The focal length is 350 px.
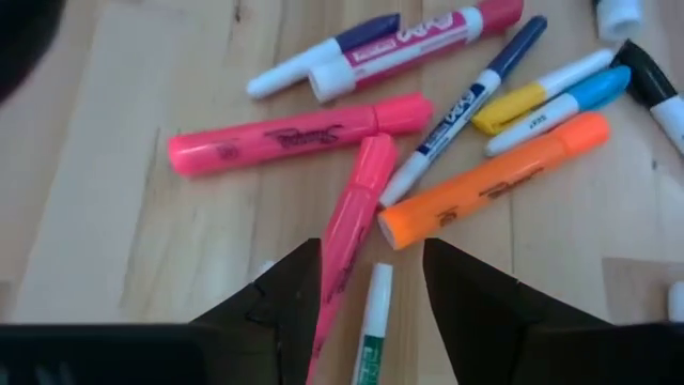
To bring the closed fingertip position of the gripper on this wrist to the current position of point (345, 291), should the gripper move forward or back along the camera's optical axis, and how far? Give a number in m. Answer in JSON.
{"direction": "forward", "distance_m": 0.045}

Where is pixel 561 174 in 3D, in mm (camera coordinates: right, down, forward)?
(108, -10, 171)

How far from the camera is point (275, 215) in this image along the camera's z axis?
6.38 inches

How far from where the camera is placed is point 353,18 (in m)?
0.190

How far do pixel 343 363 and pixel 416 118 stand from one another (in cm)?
11.6

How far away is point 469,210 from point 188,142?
0.423ft

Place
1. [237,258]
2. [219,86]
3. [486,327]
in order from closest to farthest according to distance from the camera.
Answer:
[486,327] → [237,258] → [219,86]

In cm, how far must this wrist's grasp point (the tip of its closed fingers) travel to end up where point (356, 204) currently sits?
4.6

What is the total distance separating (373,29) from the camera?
0.577ft

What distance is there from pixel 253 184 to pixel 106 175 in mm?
71

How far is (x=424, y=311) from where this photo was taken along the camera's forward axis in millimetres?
154

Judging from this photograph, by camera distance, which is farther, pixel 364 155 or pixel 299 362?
pixel 364 155

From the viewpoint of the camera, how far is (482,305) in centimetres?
7.2

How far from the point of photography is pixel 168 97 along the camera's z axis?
175 millimetres

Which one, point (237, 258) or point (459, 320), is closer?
point (459, 320)

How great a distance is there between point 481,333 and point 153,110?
175 millimetres

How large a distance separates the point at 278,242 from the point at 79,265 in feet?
0.293

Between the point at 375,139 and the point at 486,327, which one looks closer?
the point at 486,327

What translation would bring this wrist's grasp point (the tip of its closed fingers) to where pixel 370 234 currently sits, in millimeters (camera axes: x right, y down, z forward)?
(2, -1, 52)

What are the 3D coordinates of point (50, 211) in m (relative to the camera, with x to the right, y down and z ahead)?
(-0.136, 0.007, 0.159)

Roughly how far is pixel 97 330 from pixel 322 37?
7.12 inches

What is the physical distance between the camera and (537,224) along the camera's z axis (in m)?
0.165

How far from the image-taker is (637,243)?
16.4 centimetres

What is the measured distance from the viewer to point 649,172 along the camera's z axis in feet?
0.568

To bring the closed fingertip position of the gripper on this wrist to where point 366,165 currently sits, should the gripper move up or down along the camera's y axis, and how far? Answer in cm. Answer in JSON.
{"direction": "up", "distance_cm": 3.3}

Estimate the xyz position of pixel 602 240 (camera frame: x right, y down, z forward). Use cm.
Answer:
(12.4, 2.1, 16.4)

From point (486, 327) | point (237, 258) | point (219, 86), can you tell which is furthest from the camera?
point (219, 86)
